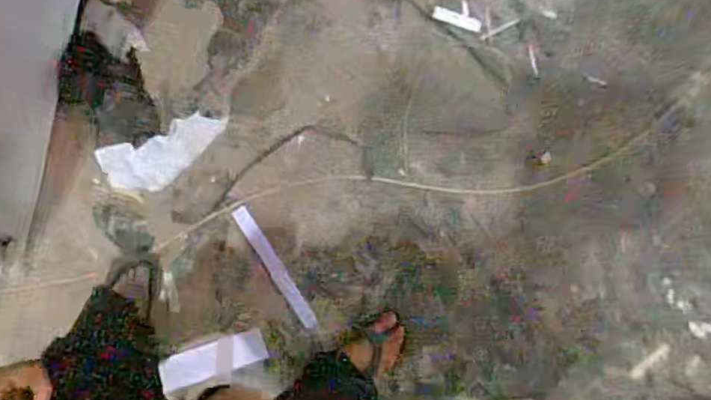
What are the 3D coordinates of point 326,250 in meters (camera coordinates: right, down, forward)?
(-0.069, 0.120, 1.397)

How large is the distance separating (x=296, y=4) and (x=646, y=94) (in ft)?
2.649

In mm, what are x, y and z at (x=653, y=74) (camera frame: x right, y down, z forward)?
(636, -268, 1325)

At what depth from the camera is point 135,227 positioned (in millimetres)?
1380

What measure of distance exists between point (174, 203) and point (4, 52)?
0.516 m

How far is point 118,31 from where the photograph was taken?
54.26 inches

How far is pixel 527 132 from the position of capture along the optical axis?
1455 millimetres

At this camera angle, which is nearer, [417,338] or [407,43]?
[417,338]

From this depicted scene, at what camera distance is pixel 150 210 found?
1.371m

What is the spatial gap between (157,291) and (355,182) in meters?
0.538

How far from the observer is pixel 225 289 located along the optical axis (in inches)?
54.39

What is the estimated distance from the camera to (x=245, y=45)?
57.10 inches

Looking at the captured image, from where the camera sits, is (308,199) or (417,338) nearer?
(417,338)

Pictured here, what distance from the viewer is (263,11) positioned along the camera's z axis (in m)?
1.437

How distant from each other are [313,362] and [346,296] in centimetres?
16.9

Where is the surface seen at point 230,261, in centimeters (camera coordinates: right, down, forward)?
(-29.6, 14.5, 137.9)

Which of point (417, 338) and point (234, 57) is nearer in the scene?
point (417, 338)

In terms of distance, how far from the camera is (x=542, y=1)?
145.0 centimetres

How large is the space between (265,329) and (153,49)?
0.722m

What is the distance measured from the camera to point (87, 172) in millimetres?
1432

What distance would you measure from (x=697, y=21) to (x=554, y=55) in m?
0.288
